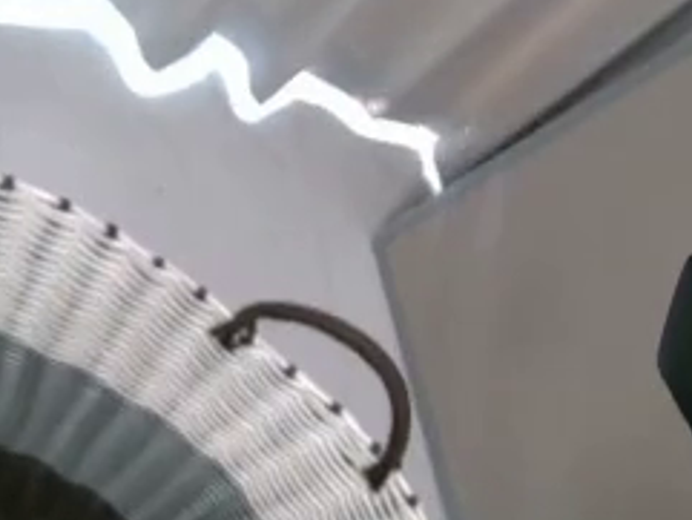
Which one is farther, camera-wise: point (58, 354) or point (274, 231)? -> point (274, 231)
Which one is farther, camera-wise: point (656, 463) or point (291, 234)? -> point (291, 234)
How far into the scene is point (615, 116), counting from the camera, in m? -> approx. 1.22 m
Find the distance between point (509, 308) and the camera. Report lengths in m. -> approx. 1.28 m
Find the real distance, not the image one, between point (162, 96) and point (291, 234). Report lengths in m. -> approx. 0.26 m
